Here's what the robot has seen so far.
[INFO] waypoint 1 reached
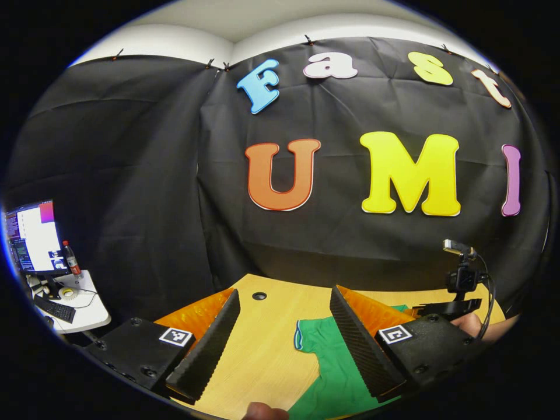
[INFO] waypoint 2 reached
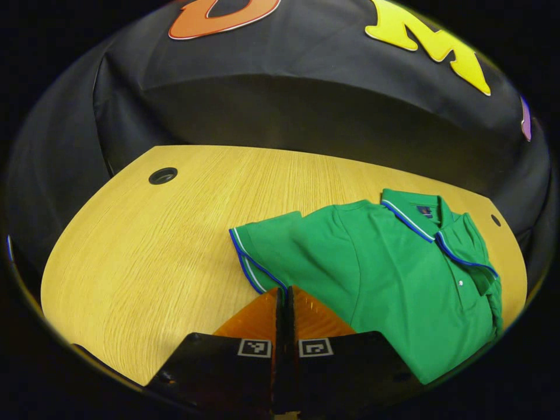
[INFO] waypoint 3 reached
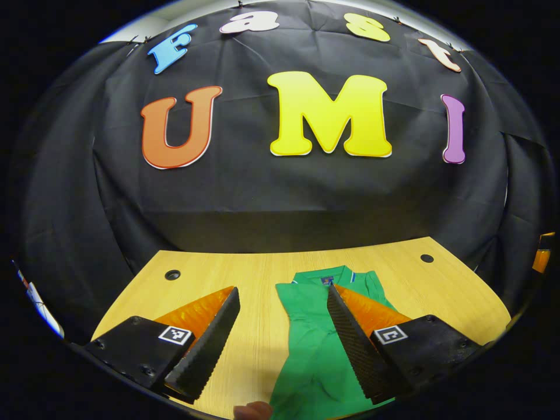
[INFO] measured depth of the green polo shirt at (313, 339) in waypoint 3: 28.1 cm
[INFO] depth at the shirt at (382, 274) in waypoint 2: 16.2 cm
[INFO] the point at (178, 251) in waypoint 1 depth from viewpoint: 68.4 cm
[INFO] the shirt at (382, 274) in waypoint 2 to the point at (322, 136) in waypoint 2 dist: 29.1 cm
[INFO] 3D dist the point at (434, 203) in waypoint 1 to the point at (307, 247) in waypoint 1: 46.6 cm
